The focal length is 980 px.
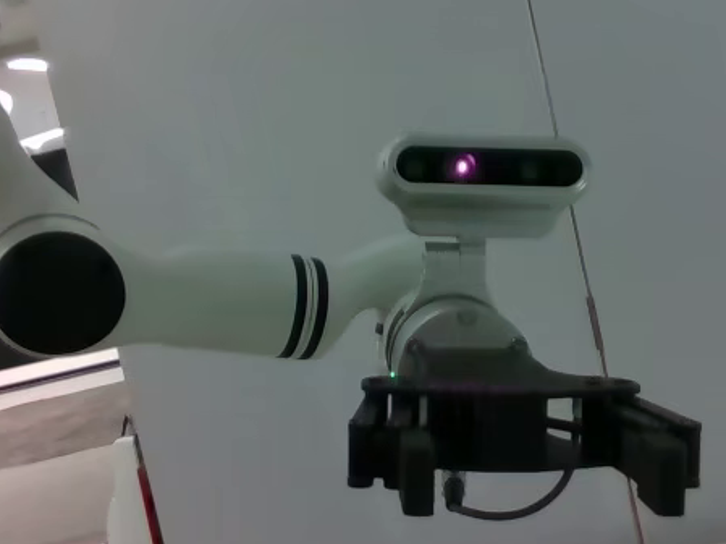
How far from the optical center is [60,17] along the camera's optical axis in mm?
709

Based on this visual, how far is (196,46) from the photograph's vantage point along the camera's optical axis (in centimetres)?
70.2

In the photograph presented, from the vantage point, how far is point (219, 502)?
741 millimetres

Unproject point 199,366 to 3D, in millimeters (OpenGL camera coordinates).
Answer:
(-120, -70, -730)

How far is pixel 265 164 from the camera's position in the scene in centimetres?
70.5

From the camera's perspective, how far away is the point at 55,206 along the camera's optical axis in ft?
1.48

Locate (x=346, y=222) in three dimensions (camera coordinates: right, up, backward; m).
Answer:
(-0.012, 0.036, -0.704)

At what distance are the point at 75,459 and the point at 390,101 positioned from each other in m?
2.86

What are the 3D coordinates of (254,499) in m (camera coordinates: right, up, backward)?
(-0.080, -0.169, -0.738)

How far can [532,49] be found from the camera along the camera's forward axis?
2.245 feet

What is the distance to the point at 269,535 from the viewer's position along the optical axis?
29.09 inches

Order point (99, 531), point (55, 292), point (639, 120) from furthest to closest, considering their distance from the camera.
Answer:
point (99, 531) > point (639, 120) > point (55, 292)

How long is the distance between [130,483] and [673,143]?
4.385 ft

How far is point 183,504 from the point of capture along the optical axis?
74.4 centimetres

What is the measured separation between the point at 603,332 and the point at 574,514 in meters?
0.14

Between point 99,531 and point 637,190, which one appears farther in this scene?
point 99,531

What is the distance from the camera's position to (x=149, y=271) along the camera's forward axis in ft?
1.47

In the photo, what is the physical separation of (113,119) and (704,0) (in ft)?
1.39

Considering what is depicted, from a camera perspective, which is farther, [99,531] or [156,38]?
[99,531]

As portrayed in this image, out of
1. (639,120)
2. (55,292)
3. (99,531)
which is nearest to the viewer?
(55,292)

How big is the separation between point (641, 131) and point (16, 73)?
286.8cm

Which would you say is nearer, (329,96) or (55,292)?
(55,292)

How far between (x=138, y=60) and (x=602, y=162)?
1.109ft
